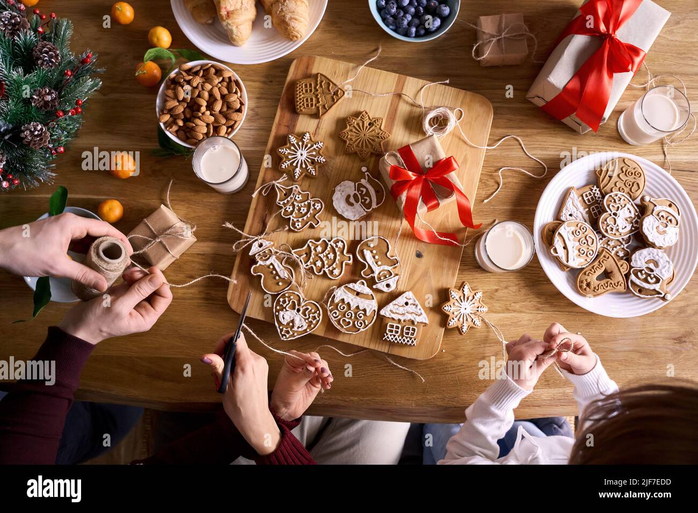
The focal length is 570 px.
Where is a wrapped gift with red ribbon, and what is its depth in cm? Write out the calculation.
Location: (426, 185)
Endpoints: (404, 146), (458, 243)
Size in the image = sqrt((458 - 404)**2 + (243 - 146)**2) = 111 px
Real size ~ 14.8 cm
Depth = focal length * real size / size in the image = 570 * 14.8 / 111 = 76.0 cm
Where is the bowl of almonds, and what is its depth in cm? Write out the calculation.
Location: (201, 102)
Endpoints: (158, 118), (244, 86)
Size in the image = sqrt((244 - 158)**2 + (118 - 86)**2) = 92 px
Real size ~ 13.0 cm
Depth = focal length * real size / size in the image = 570 * 13.0 / 92 = 80.5 cm
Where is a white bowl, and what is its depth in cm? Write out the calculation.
Location: (63, 283)
Endpoints: (53, 301), (79, 207)
Size in the image = sqrt((79 - 53)**2 + (301 - 207)**2) = 98 px
Real size ~ 13.2 cm
Depth = focal length * real size / size in the image = 570 * 13.2 / 98 = 76.8 cm
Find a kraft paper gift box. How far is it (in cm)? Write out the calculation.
Location: (422, 157)
Endpoints: (388, 153), (461, 190)
Size in the image = sqrt((461 - 388)**2 + (190 - 153)**2) = 82 px
Real size ~ 11.0 cm
Depth = focal length * real size / size in the image = 570 * 11.0 / 82 = 76.5 cm
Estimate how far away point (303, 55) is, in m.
0.842
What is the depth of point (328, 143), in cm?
82.6
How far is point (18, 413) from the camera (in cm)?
67.8
